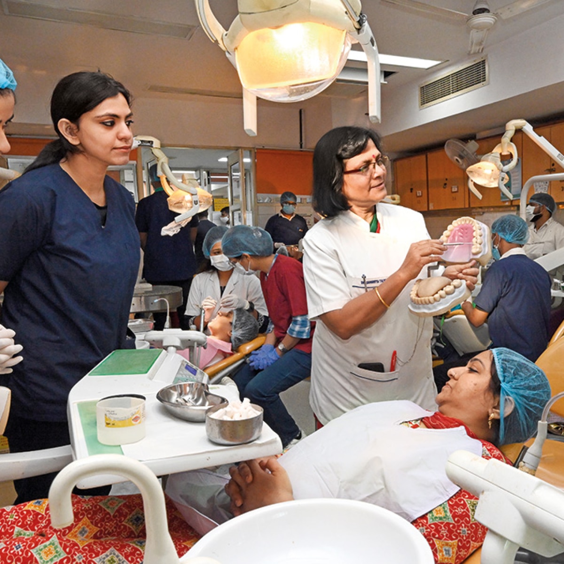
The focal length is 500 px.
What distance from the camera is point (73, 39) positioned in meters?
4.70

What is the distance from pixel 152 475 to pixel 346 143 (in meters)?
1.39

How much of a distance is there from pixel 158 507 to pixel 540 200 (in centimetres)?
536

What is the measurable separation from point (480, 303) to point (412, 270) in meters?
1.56

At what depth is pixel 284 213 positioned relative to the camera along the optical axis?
22.5 feet

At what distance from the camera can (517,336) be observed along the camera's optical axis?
9.01 ft

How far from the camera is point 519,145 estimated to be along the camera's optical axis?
5.92m

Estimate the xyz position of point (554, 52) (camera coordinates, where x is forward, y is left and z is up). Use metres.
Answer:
(4.53, -2.49, 2.09)

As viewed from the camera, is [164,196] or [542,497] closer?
[542,497]

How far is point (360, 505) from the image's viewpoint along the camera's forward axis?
82 cm

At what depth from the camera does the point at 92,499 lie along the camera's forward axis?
3.92 feet

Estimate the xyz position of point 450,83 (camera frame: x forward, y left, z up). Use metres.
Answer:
(5.56, -1.89, 2.22)

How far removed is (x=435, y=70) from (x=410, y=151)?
214cm

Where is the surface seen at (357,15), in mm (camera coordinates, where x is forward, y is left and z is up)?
(964, -146, 517)

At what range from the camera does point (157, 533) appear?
0.58 meters

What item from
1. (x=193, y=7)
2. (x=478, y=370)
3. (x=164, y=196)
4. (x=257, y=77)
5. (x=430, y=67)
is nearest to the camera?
(x=257, y=77)

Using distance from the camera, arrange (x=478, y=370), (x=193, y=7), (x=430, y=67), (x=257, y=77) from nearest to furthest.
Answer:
(x=257, y=77) < (x=478, y=370) < (x=193, y=7) < (x=430, y=67)

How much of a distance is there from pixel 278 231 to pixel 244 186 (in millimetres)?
1199

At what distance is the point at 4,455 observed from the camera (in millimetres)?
1091

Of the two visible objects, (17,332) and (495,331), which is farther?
(495,331)

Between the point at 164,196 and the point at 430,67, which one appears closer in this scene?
the point at 164,196

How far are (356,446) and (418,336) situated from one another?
24.3 inches

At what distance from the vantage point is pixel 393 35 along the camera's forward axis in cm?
459
